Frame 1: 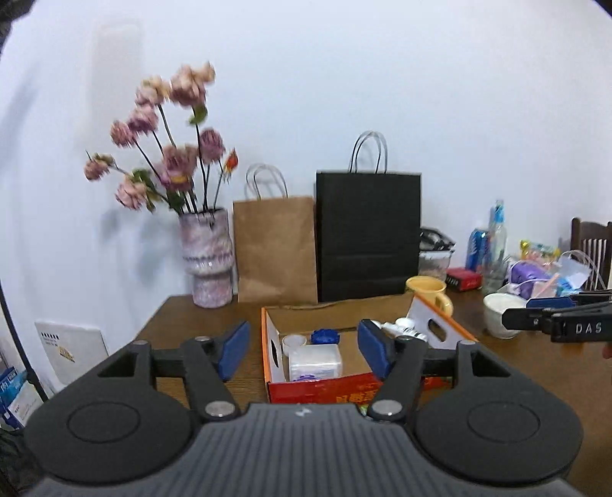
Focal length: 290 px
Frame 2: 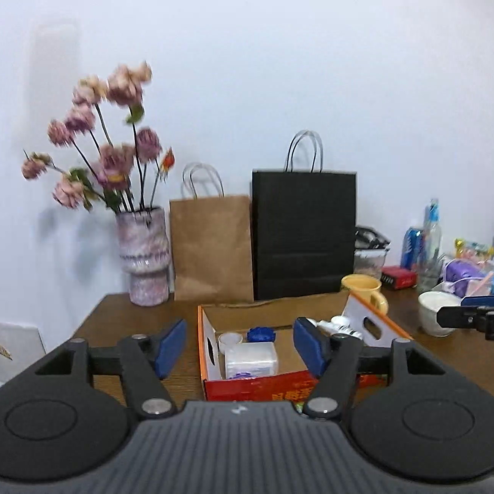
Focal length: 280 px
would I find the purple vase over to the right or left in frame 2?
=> Left
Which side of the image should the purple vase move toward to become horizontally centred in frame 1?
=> Right
